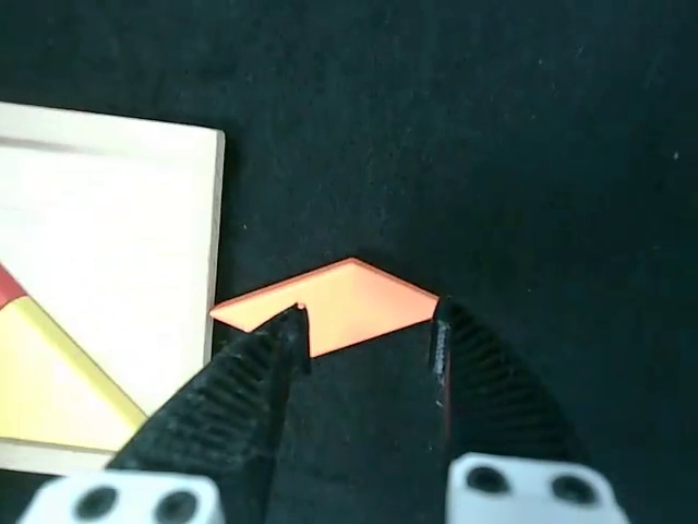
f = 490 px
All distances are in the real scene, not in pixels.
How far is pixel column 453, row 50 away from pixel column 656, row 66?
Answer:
The distance is about 2.3 inches.
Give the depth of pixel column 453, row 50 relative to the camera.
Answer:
Depth: 5.7 inches.
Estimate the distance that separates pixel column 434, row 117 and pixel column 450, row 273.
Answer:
Estimated: 1.9 inches.
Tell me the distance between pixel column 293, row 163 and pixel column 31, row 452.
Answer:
The distance is about 5.4 inches.
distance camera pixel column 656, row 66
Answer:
Roughly 5.7 inches from the viewpoint.
